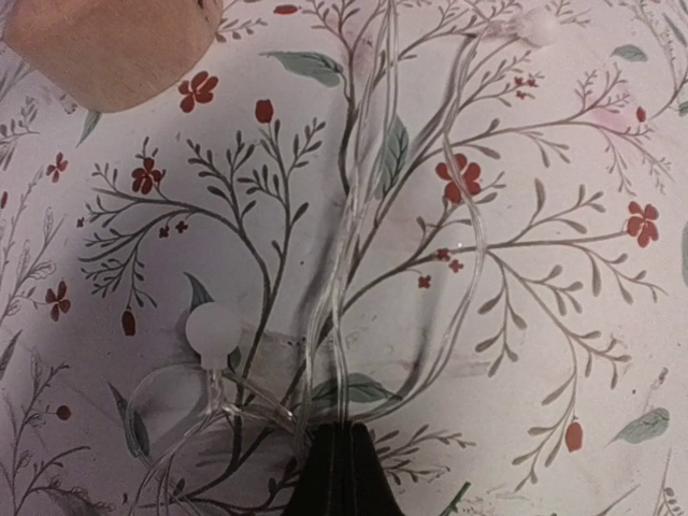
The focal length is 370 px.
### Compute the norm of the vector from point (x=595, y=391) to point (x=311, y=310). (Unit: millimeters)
95

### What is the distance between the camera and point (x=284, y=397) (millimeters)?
99

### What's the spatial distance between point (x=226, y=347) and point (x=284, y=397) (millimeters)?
22

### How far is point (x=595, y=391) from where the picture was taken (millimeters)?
93

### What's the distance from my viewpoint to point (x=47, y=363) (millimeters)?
104

